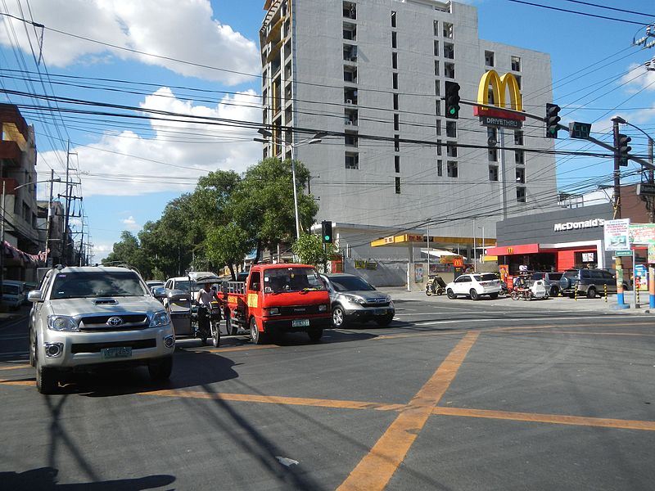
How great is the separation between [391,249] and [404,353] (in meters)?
46.6

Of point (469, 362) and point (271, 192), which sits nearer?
point (469, 362)

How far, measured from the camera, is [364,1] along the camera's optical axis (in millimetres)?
62281

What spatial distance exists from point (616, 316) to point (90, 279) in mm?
19081

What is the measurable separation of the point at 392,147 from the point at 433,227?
37.5ft

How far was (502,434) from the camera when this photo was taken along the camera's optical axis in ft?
17.7

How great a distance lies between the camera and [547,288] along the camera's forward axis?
32.4 metres

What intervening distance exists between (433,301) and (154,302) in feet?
88.7

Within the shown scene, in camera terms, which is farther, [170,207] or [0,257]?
[170,207]

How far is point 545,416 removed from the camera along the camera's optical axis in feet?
19.9

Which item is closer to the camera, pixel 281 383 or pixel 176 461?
pixel 176 461

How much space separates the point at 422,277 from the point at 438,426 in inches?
1705

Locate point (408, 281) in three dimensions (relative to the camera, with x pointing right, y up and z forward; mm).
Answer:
(7334, -3280, 47969)

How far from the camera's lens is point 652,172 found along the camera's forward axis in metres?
26.6

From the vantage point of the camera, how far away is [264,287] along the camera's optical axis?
1343cm

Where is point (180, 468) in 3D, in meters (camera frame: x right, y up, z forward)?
(-1.28, -1.94, 4.63)

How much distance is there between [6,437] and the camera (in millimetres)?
5672

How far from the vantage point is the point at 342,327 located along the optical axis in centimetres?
1712

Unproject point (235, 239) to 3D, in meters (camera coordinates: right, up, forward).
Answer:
(-6.81, 0.45, 39.41)

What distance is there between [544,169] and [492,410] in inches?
2990

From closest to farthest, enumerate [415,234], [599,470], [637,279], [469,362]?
[599,470]
[469,362]
[637,279]
[415,234]

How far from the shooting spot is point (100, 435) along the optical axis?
5.66m

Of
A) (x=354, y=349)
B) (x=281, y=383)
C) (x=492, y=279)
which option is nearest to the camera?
(x=281, y=383)
